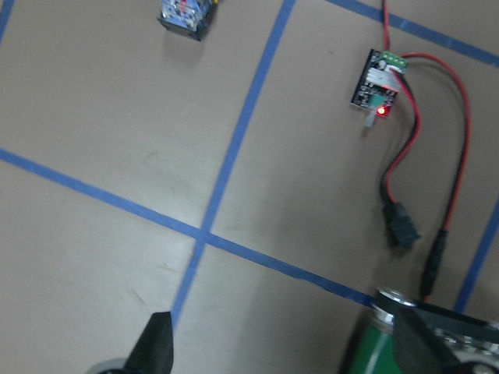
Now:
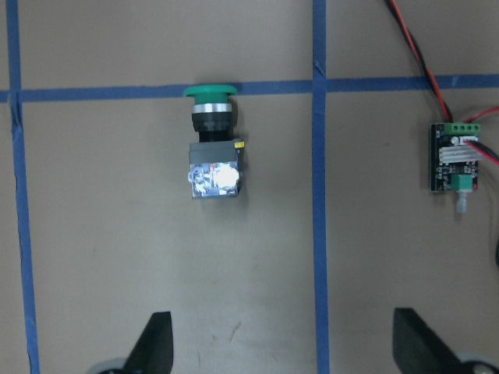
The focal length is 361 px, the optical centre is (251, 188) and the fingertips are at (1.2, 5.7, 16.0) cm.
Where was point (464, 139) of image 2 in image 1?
[391, 67]
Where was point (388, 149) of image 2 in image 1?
[331, 57]
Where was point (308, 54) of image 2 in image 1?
out of view
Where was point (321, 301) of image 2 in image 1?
[230, 159]
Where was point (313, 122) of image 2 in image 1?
[280, 11]
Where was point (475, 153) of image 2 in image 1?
[396, 83]
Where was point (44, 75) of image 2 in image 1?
out of view
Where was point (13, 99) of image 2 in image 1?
out of view
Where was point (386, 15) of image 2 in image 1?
out of view
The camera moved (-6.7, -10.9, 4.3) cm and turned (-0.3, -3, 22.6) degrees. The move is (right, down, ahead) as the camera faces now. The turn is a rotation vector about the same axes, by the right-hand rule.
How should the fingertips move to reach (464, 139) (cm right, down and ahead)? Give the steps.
In image 1: (391, 67)
Lens distortion: small
Corrected for the turn = (391, 67) rotated by (0.3, 3, -22.6) degrees = (354, 14)
Disparity in y = 14 - 139 = -125 px
Pixels from centre = 14 - 188 = -174 px
Depth = (focal length * move down - pixels from centre * move ahead) / disparity = (361 * (-10.9) - (-174) * 4.3) / (-125) = (-3934.9 - (-748.2)) / (-125) = -3186.7 / (-125) = 25.5 cm
Right of the camera = (x - centre x) * depth / focal length = (464 - 251) * 25.5 / 361 = 15.0 cm
Down from the camera = (y - centre y) * depth / focal length = (139 - 188) * 25.5 / 361 = -3.5 cm
Offset = (right, down, depth) - fingertips = (15.0, -3.5, 25.5) - (1.2, 5.7, 16.0) = (13.8, -9.2, 9.5) cm
Between the fingers? no
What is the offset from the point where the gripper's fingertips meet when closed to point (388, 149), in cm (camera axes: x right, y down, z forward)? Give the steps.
In image 1: (331, 57)
Lens distortion: small
Corrected for the turn = (331, 57) rotated by (0.3, 3, -22.6) degrees = (293, 29)
Disparity in y = 29 - 149 = -120 px
Pixels from centre = 29 - 188 = -159 px
Depth = (focal length * move down - pixels from centre * move ahead) / disparity = (361 * (-10.9) - (-159) * 4.3) / (-120) = (-3934.9 - (-683.7)) / (-120) = -3251.2 / (-120) = 27.1 cm
Right of the camera = (x - centre x) * depth / focal length = (388 - 251) * 27.1 / 361 = 10.3 cm
Down from the camera = (y - centre y) * depth / focal length = (149 - 188) * 27.1 / 361 = -2.9 cm
Offset = (right, down, depth) - fingertips = (10.3, -2.9, 27.1) - (1.2, 5.7, 16.0) = (9.1, -8.6, 11.1) cm
Between the fingers? no
